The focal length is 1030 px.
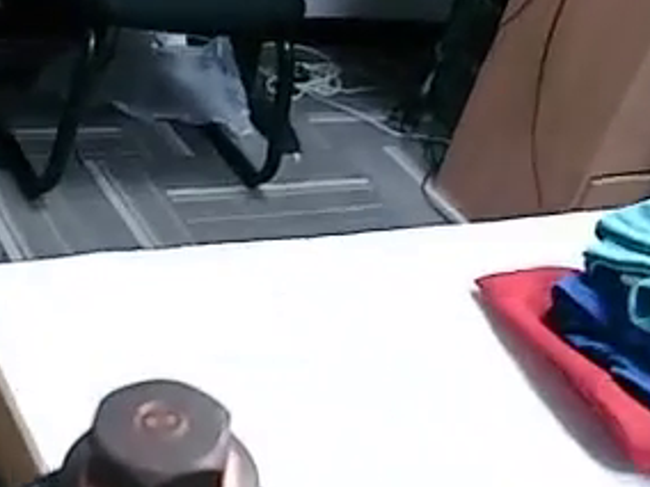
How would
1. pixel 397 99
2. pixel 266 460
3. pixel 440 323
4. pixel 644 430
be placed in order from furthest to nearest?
pixel 397 99, pixel 440 323, pixel 644 430, pixel 266 460

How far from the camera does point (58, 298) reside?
467 millimetres

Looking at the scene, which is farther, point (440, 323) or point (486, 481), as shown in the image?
point (440, 323)

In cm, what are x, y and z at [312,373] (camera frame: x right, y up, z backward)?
(-0.6, -6.0, -47.7)

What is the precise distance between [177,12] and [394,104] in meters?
0.96

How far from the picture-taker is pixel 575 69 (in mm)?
1994

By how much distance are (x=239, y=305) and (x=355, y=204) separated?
5.377 ft

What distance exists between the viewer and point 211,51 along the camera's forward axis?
98.98 inches

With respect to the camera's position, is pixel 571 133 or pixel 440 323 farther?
pixel 571 133

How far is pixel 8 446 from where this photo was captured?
0.34m

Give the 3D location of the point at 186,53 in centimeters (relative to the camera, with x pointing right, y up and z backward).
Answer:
(-33.0, 45.1, -246.9)

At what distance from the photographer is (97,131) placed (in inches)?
81.89

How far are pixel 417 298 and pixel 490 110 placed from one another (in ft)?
5.51

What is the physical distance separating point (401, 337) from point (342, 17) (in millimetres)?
2337

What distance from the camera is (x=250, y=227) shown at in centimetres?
193.4

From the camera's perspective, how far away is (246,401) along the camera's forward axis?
1.468 ft

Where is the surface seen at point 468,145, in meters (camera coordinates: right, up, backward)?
(0.297, 0.205, -2.250)

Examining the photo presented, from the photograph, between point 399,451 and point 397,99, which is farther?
point 397,99

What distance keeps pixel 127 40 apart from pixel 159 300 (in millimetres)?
2048

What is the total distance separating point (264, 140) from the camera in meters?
2.24

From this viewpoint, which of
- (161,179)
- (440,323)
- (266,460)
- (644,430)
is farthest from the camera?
(161,179)

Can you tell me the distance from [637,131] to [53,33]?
1182 mm

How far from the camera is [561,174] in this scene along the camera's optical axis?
80.58 inches
